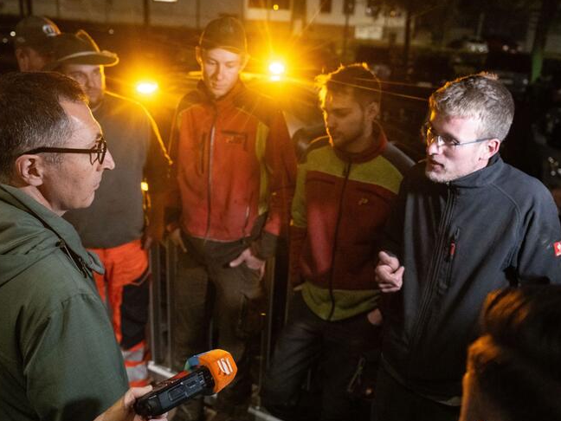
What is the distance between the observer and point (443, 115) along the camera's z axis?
2.51 m

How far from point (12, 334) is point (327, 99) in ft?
7.47

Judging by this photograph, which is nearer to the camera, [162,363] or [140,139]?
[140,139]

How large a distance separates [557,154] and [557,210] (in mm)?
9795

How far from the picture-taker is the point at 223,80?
3.52 metres

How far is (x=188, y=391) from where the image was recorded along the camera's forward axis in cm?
152

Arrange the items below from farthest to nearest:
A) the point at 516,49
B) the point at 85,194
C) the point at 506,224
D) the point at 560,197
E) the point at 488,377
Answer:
the point at 516,49, the point at 560,197, the point at 506,224, the point at 85,194, the point at 488,377

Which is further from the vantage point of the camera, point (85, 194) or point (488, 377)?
point (85, 194)

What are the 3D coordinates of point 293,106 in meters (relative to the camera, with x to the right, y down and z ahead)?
(0.20, -1.72, 8.81)

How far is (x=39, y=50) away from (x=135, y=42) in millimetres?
21836

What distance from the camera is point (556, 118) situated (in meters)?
11.9

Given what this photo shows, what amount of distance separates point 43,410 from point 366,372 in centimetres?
221

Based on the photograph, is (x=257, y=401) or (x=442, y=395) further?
(x=257, y=401)

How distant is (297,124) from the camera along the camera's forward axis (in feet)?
27.1

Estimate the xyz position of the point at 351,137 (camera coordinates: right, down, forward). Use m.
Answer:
(0.41, -0.43, 3.12)

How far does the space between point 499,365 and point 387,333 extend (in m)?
1.73

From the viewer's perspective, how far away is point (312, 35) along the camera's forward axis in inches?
1413

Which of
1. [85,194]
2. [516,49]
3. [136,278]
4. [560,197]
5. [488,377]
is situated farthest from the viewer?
[516,49]

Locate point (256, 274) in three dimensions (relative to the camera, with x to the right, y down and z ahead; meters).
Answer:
(-0.16, 0.43, 3.58)

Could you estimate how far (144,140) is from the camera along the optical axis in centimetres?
364

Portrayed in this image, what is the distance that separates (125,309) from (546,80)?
21105 millimetres

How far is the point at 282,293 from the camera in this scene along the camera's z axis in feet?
14.7

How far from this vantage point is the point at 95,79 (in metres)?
3.55
